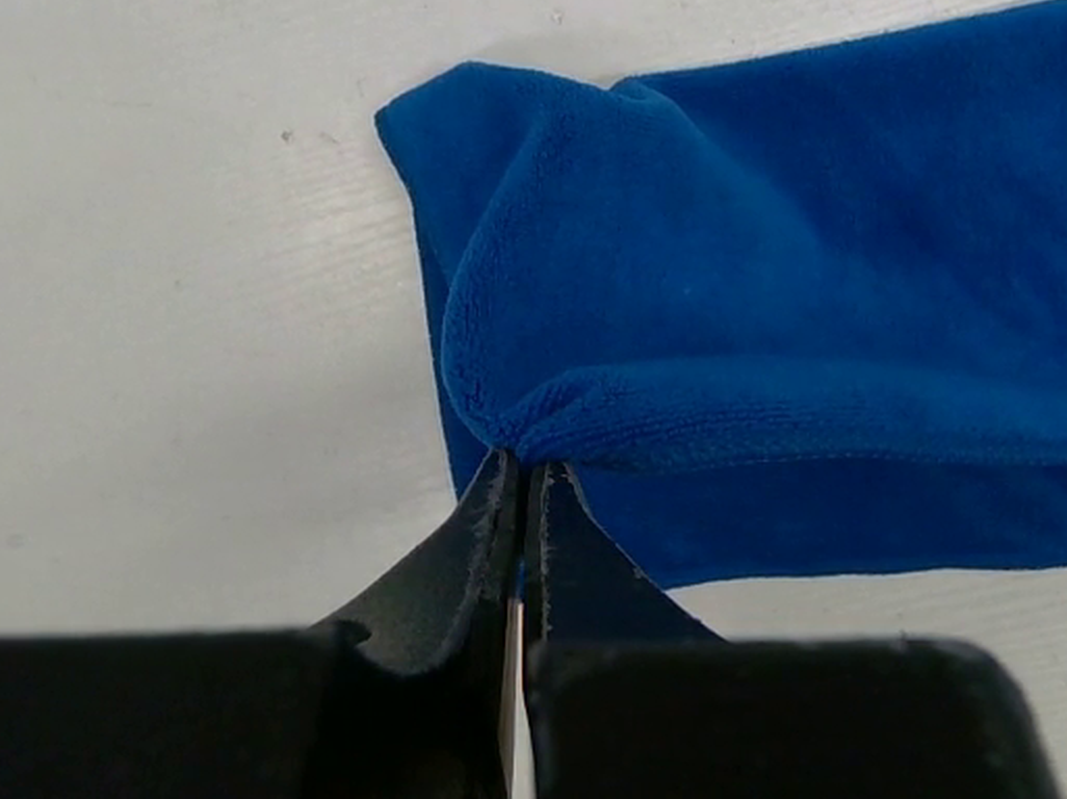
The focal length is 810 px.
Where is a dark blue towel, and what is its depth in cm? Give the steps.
Location: (872, 304)
Opposite edges: (805, 50), (874, 571)
Size in pixels = √((874 - 805)² + (571 - 50)²) = 526 px
Actual size ≈ 14.8 cm
Depth = focal length × actual size / size in pixels = 810 × 14.8 / 526 = 22.8 cm
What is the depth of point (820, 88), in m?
0.217
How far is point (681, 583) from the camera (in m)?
0.237
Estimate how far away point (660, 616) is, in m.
0.074
